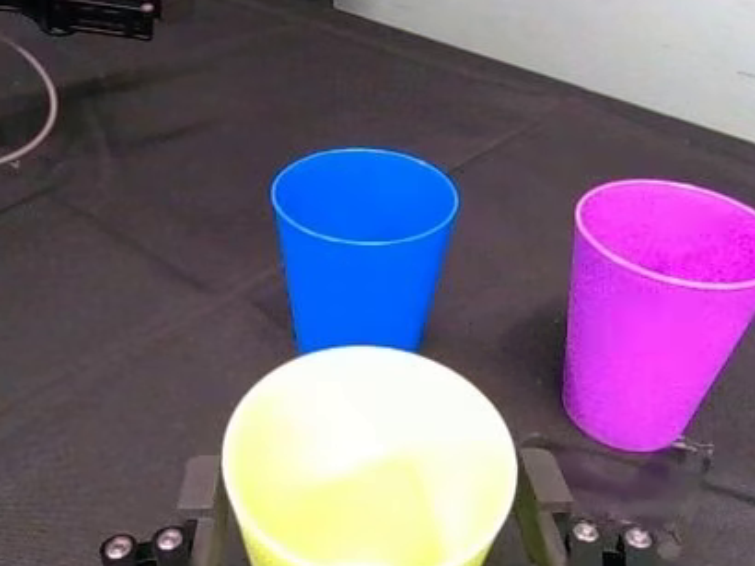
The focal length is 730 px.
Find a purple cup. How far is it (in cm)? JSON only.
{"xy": [634, 377], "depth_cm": 23.6}
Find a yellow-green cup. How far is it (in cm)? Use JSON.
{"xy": [372, 465], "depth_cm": 19.2}
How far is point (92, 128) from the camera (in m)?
0.47
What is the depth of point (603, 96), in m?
0.52
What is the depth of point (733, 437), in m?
0.27
